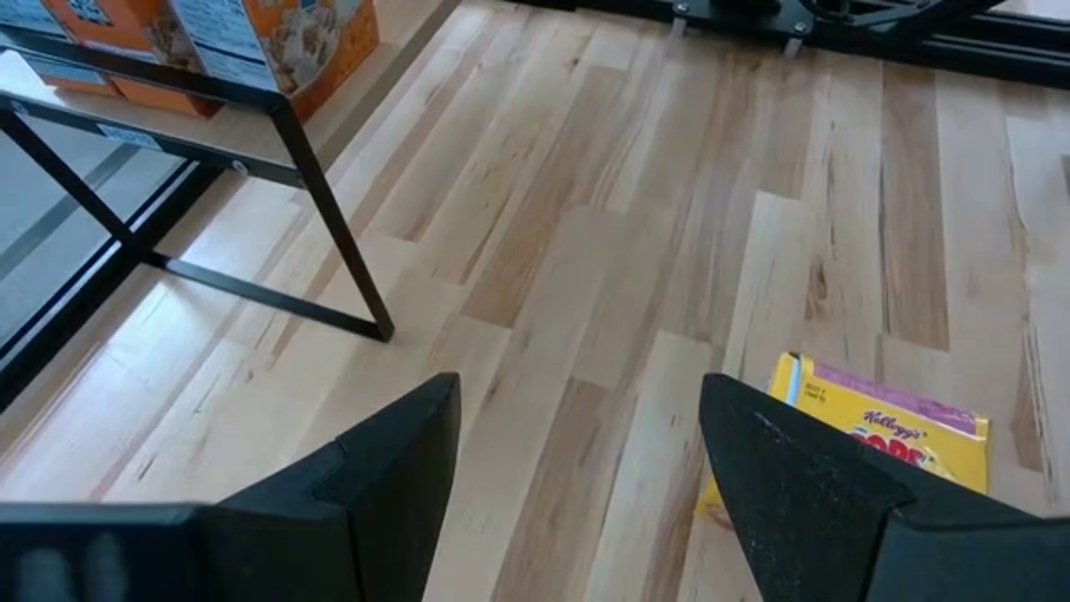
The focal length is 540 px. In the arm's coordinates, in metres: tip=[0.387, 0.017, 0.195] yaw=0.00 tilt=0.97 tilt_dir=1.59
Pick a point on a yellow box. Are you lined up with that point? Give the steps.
Yellow box: pixel (933, 435)
Going straight down, the gripper lands at: (571, 575)
Gap right in the image ~ 0.122 m
Gap up in the image ~ 0.022 m
Image right, in the arm's axes = (cos(yaw), sin(yaw)) = (cos(0.00), sin(0.00)) = (1.000, 0.000)
Image up, in the arm's axes = (-sin(yaw), cos(yaw)) = (0.000, 1.000)
Move = gap right * image right + gap up * image up = 0.122 * (1.000, 0.000) + 0.022 * (0.000, 1.000) = (0.122, 0.022) m
Target = tip + move = (0.387, 0.017) + (0.122, 0.022) = (0.509, 0.039) m
Distance to move = sqrt(0.122**2 + 0.022**2) = 0.124 m
Lined up (within 0.02 m)? 0.124 >= 0.02, so no
